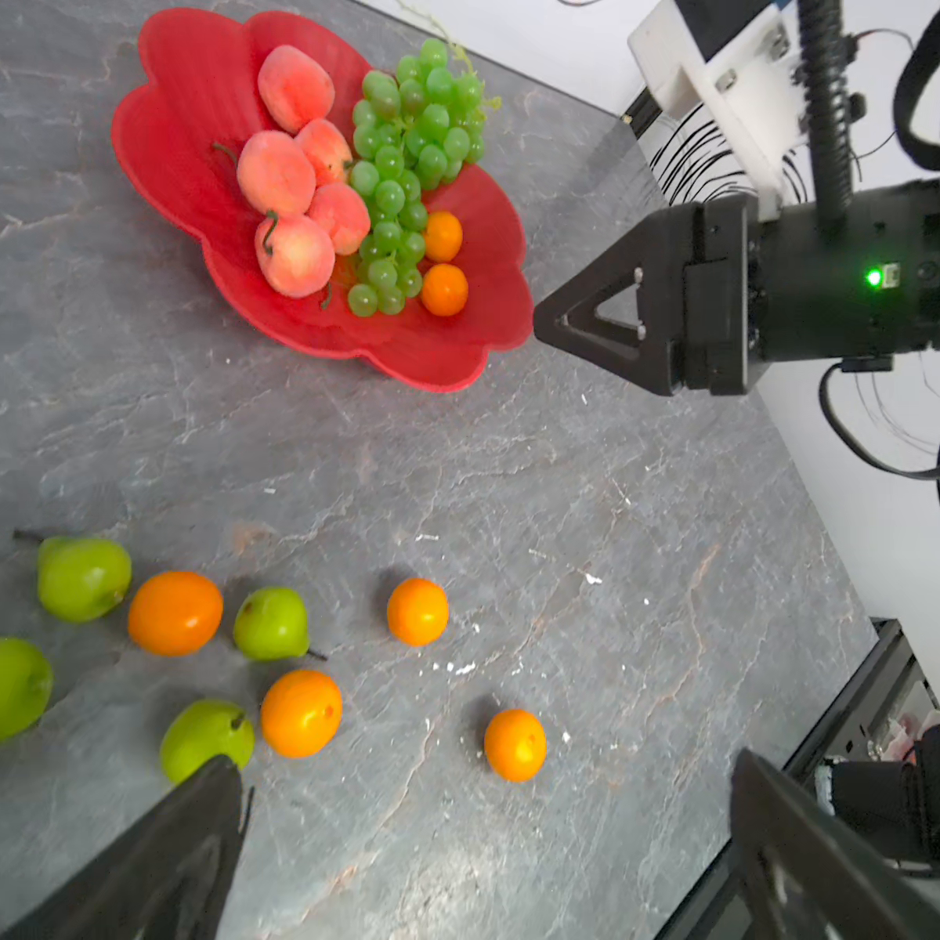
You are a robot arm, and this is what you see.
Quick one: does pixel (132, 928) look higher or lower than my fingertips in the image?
Lower.
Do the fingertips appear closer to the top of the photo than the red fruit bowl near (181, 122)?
No.
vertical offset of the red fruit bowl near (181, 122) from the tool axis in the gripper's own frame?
119 millimeters up.
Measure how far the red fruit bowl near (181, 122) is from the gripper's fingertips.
~340 millimeters.
